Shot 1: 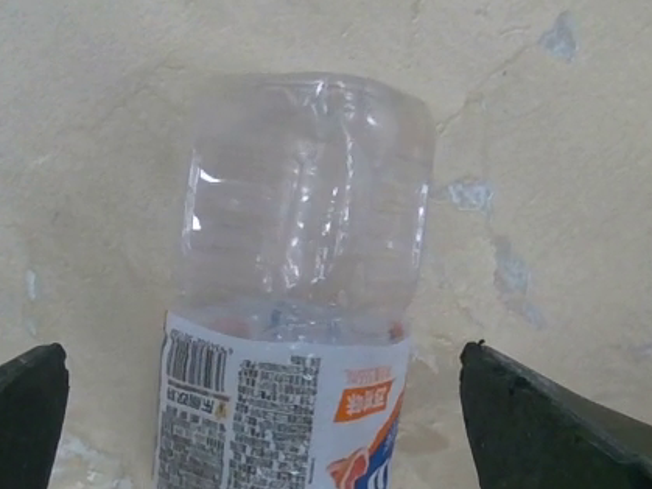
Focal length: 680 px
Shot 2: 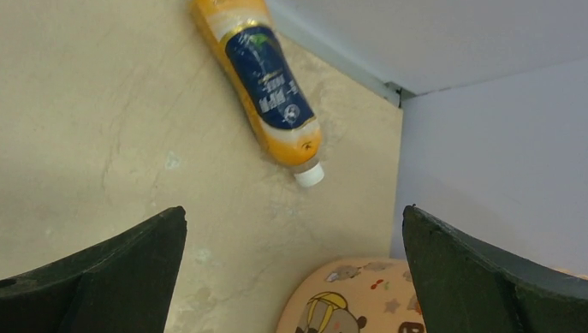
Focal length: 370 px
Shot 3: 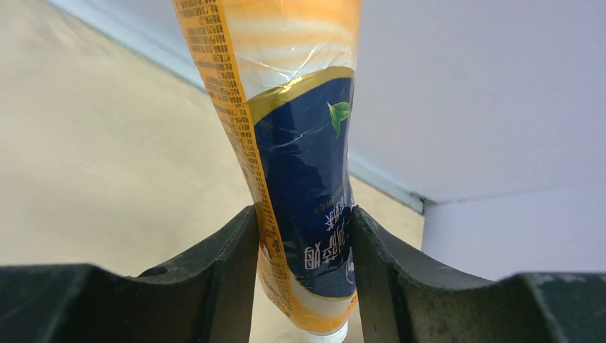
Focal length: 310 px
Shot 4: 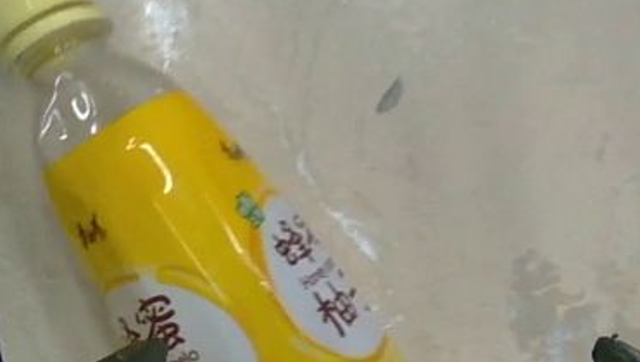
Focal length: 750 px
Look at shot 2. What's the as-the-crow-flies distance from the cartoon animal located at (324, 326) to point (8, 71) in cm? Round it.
Around 32 cm.
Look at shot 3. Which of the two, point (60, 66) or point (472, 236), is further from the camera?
Point (472, 236) is the more distant one.
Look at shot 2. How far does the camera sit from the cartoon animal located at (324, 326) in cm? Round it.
Its depth is about 33 cm.
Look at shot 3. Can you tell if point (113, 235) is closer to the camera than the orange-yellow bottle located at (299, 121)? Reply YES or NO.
NO
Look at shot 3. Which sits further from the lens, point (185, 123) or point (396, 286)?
It's point (185, 123).
